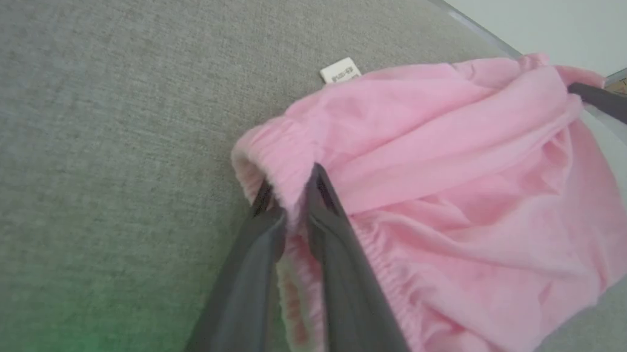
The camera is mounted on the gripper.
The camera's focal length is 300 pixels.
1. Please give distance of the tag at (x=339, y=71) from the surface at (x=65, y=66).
4.5 in
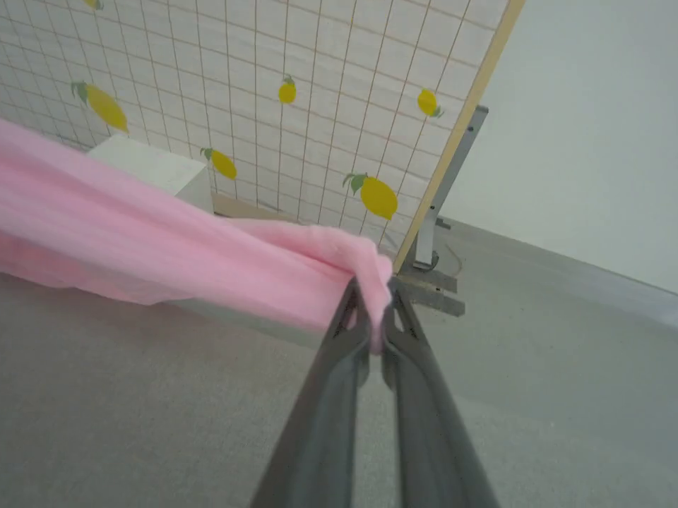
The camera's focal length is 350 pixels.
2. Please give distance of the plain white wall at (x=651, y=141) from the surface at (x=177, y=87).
36.0 in
